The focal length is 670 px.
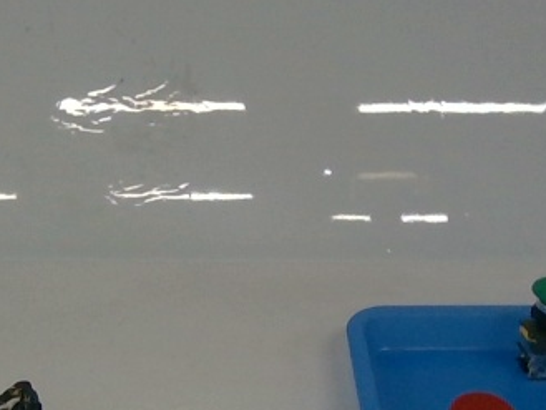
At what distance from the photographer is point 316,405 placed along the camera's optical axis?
0.486 meters

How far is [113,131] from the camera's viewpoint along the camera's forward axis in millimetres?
698

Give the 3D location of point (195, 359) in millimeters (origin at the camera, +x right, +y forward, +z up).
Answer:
(-65, 540, -126)

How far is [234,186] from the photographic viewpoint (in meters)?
0.701

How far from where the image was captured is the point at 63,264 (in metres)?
0.683

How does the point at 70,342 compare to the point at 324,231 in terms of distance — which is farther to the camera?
the point at 324,231

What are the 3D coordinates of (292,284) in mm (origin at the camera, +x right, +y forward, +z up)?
(18, 649, -77)

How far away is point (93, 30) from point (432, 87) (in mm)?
350

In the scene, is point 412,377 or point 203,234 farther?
point 203,234

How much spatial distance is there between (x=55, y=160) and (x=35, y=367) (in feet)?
0.808

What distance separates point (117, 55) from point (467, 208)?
394 millimetres

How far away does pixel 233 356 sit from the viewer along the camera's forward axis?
0.544 metres

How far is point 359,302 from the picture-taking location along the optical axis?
2.024ft

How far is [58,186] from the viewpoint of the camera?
69.9cm

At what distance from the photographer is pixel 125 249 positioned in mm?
700

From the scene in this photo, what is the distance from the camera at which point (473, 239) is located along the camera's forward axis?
704 millimetres

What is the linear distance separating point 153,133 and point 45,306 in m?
0.207

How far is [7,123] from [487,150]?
49.6 cm

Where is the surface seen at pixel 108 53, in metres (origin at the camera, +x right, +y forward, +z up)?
(-0.169, 0.694, 0.154)

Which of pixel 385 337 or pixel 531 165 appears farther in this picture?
pixel 531 165

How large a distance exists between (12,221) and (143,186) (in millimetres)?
143
